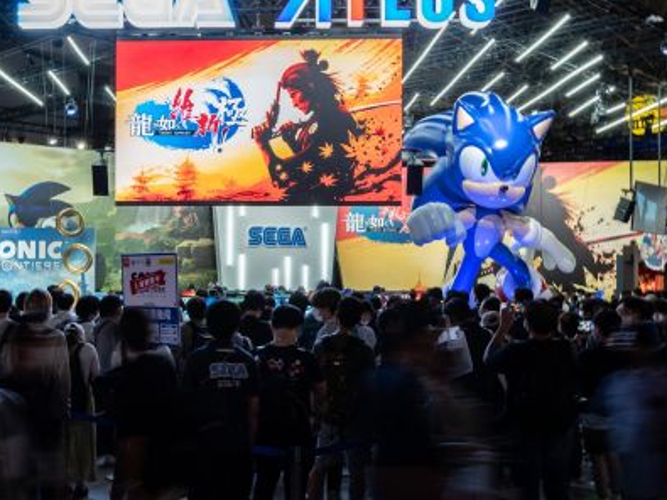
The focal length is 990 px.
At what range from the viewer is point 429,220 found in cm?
1588

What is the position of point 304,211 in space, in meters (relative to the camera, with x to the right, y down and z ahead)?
(-0.64, -0.85, 22.10)

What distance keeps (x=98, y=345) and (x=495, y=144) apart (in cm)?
917

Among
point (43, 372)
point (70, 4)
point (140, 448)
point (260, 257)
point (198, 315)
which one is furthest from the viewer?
point (260, 257)

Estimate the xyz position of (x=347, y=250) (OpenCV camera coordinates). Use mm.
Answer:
(319, 19, 23976)

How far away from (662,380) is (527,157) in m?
11.5

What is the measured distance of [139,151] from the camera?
637 inches

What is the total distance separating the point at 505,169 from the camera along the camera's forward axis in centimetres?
1546

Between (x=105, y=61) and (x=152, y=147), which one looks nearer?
(x=152, y=147)

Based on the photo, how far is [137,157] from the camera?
1619 cm

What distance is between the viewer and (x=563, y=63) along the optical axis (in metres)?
22.0

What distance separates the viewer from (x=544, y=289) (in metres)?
16.3

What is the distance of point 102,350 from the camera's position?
762cm

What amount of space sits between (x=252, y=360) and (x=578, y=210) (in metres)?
19.8

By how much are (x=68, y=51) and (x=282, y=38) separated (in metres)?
9.81

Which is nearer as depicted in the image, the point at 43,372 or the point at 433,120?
the point at 43,372

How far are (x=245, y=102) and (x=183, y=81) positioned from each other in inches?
43.2

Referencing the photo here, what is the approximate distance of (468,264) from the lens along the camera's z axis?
1574 cm

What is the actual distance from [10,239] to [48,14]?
4.73 meters

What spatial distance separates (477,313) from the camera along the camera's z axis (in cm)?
900

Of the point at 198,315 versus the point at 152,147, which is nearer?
the point at 198,315

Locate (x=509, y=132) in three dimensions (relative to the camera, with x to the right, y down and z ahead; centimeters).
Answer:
(268, -180, 1544)

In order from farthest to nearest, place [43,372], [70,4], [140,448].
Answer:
1. [70,4]
2. [43,372]
3. [140,448]
